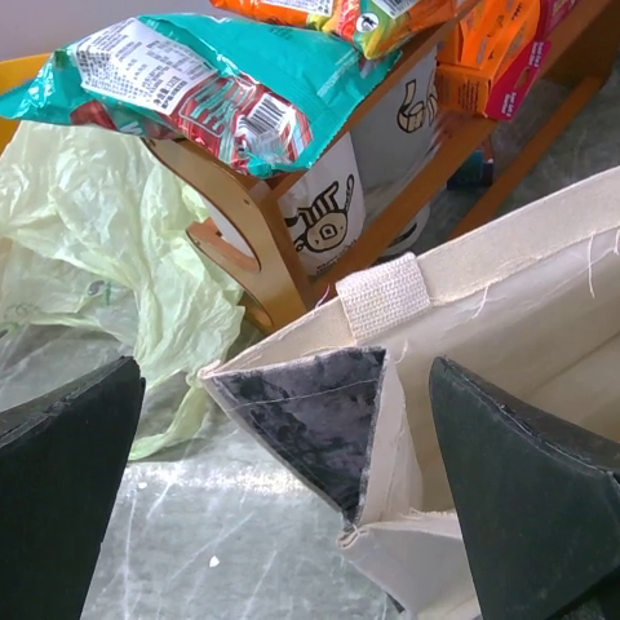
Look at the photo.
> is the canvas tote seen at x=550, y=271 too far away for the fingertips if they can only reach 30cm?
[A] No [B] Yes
A
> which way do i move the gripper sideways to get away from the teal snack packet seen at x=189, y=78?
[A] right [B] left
A
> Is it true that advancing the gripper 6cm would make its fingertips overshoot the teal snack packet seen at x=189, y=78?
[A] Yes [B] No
B
